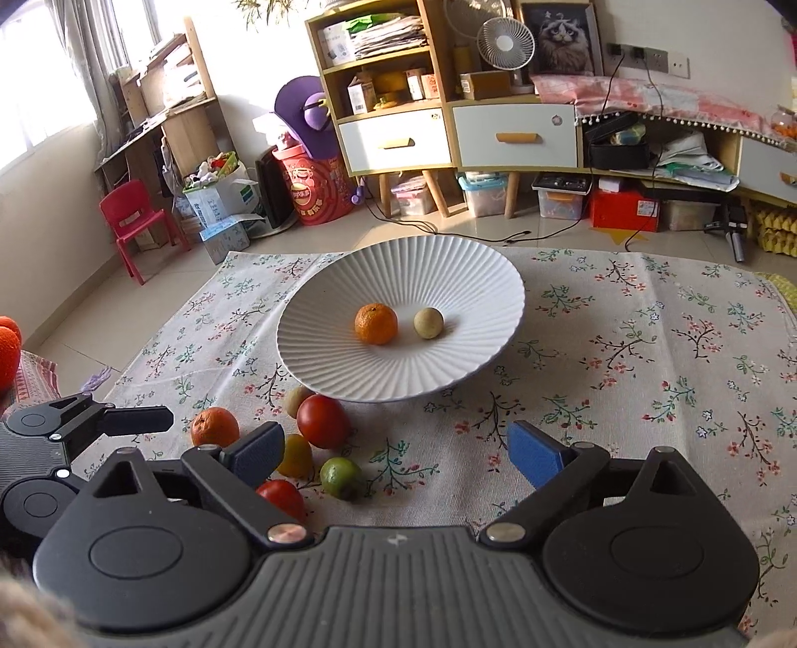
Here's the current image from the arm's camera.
[request] If I want to set a napkin beside the orange at (214,427) on the side facing the small tan fruit at (428,323), which side of the orange at (214,427) is that in the image, left or right?
[reply] right
[request] Where should a robot be, left or right of the orange at (214,427), to pull it away from the side edge of the picture it's nearest?
[reply] right
